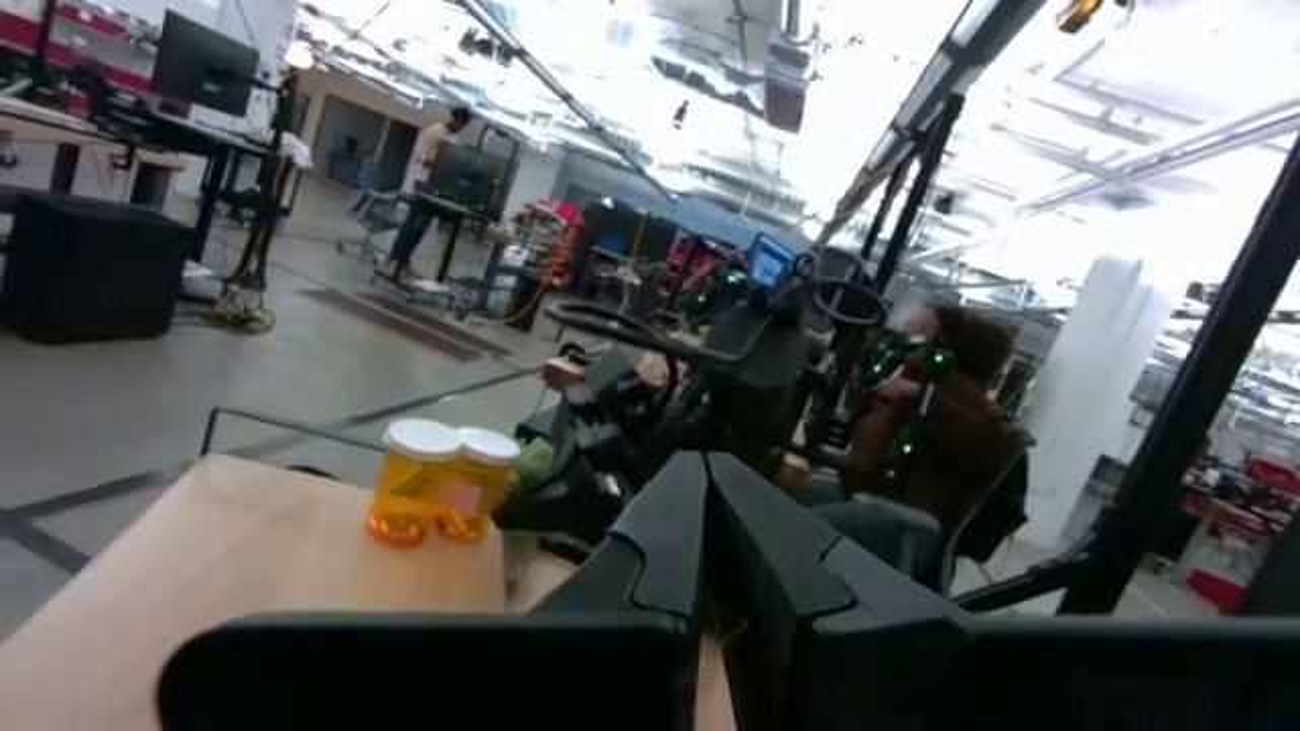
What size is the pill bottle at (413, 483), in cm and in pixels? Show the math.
Actual span ≈ 8.0 cm
Edges: (401, 546), (426, 420)
Apparent span = √((426 − 401)² + (546 − 420)²) = 128 px
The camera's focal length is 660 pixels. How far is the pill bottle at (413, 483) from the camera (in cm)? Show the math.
Distance = focal length × actual span / apparent span = 660 × 8.0 / 128 = 41.2 cm
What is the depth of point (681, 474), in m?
0.09
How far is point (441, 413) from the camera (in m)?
3.56
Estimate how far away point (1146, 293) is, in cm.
450.9
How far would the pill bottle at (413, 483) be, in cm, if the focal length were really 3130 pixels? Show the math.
Distance = focal length × actual span / apparent span = 3130 × 8.0 / 128 = 195.6 cm
